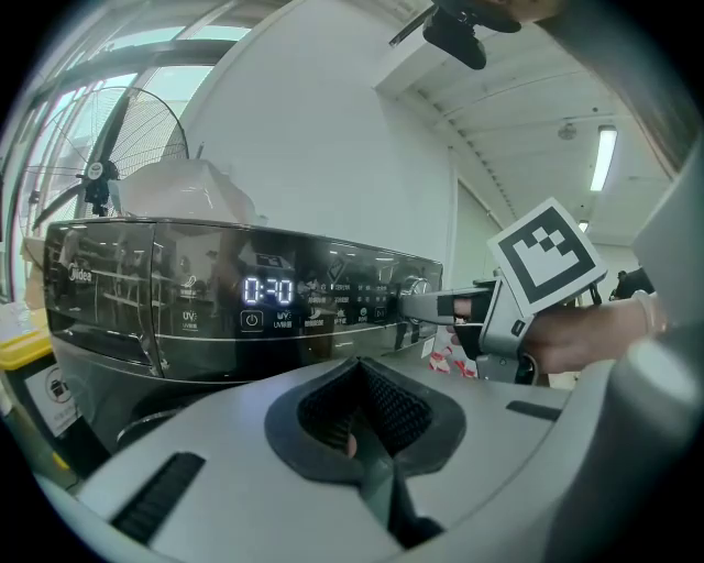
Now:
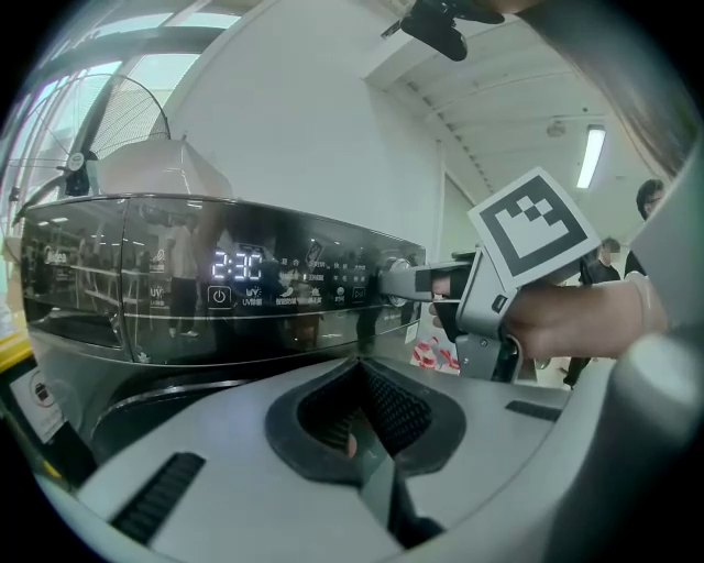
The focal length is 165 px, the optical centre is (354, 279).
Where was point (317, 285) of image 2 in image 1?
[342, 307]
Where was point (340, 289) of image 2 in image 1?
[363, 310]
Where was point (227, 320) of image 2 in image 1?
[256, 341]
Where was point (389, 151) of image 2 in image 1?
[402, 160]
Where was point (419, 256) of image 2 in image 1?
[436, 272]
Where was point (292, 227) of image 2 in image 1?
[315, 251]
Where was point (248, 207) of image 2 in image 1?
[274, 234]
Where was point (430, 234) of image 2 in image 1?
[444, 244]
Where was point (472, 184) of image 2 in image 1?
[485, 189]
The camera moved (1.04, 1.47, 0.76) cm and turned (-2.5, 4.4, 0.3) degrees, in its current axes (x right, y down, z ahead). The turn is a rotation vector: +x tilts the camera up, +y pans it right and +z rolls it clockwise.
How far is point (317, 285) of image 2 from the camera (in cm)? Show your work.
Same point in image 1: (342, 307)
Lens distortion: small
With the camera's turn undone = (342, 307) rotated by (2.5, -4.4, -0.3) degrees = (329, 300)
Parallax in y = 300 − 285 = 15 px
Pixels from centre = 300 − 279 = 21 px
Depth = (focal length × move down − pixels from centre × move ahead) ÷ parallax = (165 × 1.47 − 21 × 0.76) ÷ 15 = (242.55 − 15.96) ÷ 15 = 226.59 ÷ 15 = 15.1 cm
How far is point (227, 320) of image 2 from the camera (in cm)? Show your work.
Same point in image 1: (256, 341)
Lens distortion: too large to triangulate
Depth by eye ≈ 10.7 cm
